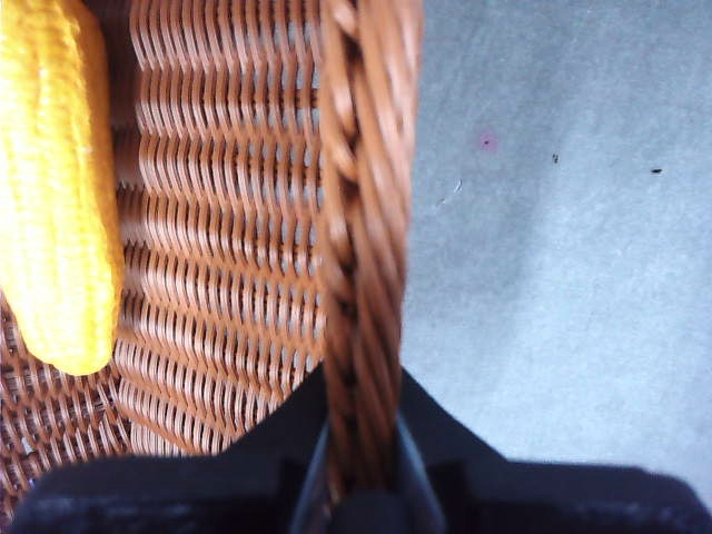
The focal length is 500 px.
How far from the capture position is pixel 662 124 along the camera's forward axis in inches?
10.42

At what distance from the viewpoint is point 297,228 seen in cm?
17.2

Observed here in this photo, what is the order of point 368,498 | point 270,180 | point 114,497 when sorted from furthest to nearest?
point 270,180 → point 368,498 → point 114,497

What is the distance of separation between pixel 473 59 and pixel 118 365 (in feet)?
0.758

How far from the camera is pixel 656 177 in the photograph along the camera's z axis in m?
0.271

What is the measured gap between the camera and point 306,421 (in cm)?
9.1

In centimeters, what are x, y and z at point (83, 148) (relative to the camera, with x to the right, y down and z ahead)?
(-10.4, -4.4, 18.8)

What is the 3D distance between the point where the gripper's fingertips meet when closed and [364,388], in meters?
0.041

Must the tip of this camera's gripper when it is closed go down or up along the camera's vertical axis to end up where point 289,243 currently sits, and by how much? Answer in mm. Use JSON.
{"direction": "up", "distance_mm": 34}

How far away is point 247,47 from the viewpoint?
6.66 inches

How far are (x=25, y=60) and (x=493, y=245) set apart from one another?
22.8cm

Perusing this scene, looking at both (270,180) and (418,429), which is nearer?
(418,429)

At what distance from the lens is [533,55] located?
260mm

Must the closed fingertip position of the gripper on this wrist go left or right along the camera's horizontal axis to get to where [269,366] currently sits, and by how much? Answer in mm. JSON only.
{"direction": "left", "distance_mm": 35}

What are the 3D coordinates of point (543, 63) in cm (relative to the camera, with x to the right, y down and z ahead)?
(9.2, -10.4, 26.1)

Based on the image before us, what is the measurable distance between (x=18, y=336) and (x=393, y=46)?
228mm

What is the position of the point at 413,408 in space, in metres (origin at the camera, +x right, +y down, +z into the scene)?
(0.009, 0.028, 0.096)

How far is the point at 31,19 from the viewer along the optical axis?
0.565 feet

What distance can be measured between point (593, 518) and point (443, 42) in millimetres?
253

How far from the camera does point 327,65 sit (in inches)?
3.25

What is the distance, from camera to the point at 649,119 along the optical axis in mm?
265

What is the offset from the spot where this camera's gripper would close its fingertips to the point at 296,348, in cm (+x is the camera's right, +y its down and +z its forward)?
(-2.4, 0.4, 4.5)

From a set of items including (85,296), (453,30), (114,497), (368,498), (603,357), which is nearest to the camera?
(114,497)

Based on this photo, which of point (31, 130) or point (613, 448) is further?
point (613, 448)

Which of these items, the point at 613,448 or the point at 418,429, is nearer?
the point at 418,429

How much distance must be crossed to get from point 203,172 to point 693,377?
293mm

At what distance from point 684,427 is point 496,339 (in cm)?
12.7
